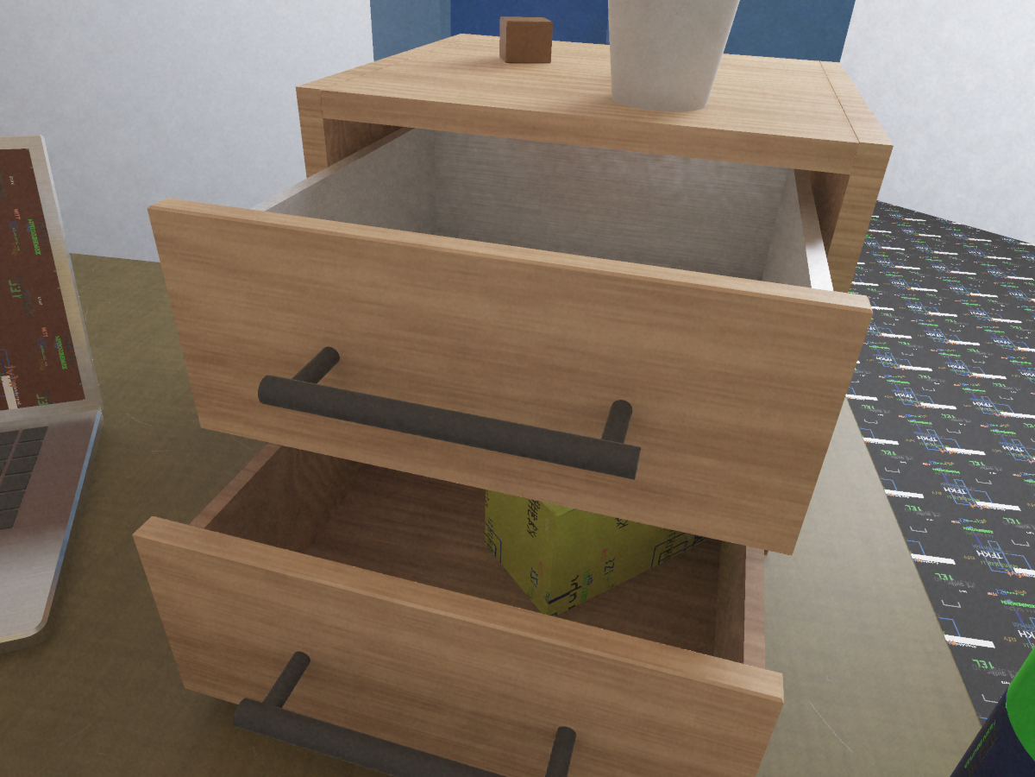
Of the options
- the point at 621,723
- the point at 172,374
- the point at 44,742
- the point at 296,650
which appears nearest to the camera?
the point at 621,723

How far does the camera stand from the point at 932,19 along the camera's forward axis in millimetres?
2787

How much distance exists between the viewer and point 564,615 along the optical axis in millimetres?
399

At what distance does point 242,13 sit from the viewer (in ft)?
7.077

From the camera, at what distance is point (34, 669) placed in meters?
0.379

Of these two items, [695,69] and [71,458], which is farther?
[71,458]

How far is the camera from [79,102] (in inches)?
78.54

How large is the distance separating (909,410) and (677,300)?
5.776ft

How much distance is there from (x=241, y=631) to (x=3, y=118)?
2.174 m

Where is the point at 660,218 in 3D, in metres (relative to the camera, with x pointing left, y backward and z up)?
(-0.098, -0.497, 0.117)

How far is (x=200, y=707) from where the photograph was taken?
36.4 centimetres

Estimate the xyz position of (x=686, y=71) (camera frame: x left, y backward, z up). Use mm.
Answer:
(-85, -363, 160)

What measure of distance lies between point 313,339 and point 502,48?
0.309m

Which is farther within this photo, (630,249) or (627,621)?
(630,249)

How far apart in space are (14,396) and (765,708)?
1.817ft

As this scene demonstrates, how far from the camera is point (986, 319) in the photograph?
219.4 cm

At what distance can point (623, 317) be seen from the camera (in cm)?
24.4
